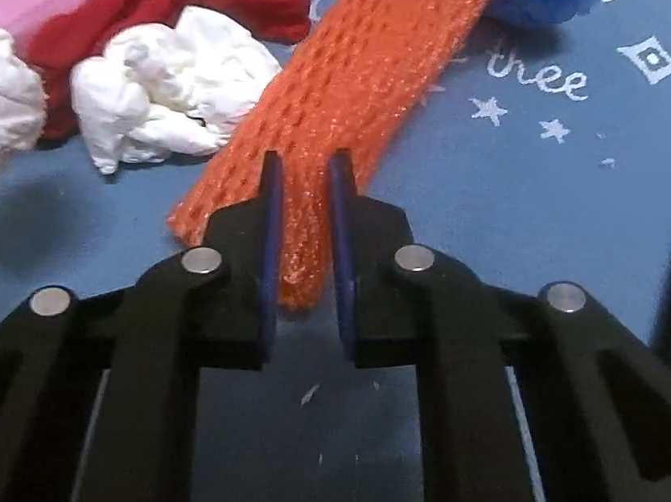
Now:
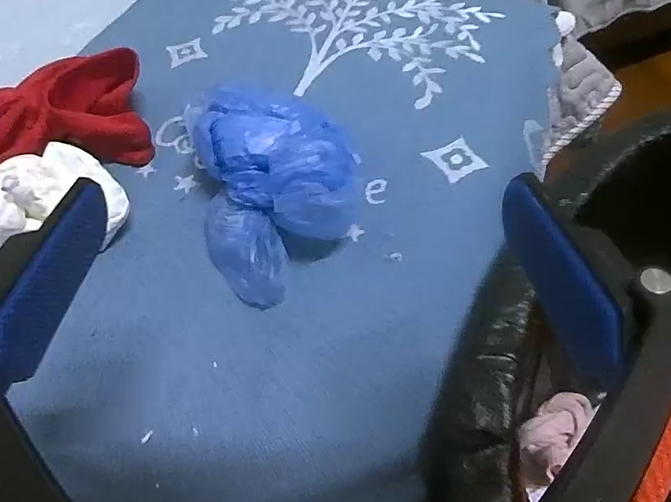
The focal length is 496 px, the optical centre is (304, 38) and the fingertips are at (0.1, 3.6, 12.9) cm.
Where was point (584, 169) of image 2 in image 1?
out of view
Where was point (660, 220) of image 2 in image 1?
out of view
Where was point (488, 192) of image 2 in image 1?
out of view
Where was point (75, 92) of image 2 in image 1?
out of view
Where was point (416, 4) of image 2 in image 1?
out of view
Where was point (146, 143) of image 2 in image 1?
[301, 16]
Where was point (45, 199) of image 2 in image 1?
[179, 78]
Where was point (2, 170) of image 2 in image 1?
[122, 42]
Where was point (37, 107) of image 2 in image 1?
out of view
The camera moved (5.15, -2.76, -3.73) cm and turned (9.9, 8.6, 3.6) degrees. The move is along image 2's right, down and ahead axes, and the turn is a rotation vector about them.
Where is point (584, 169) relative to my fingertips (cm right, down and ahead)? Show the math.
In image 1: out of view, so can't triangulate
Depth ≈ 20.2 cm
Right of the camera ≈ 13.3 cm
Down from the camera ≈ 6.2 cm
From the fingertips = (right, down, depth) - fingertips = (13.3, 6.2, 20.2) - (0.1, 3.6, 12.9) = (13.2, 2.6, 7.3) cm
Between the fingers? no
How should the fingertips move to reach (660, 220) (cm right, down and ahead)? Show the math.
In image 1: out of view, so can't triangulate
Depth ≈ 21.0 cm
Right of the camera ≈ 19.9 cm
Down from the camera ≈ 10.2 cm
From the fingertips = (right, down, depth) - fingertips = (19.9, 10.2, 21.0) - (0.1, 3.6, 12.9) = (19.8, 6.6, 8.1) cm
Between the fingers? no
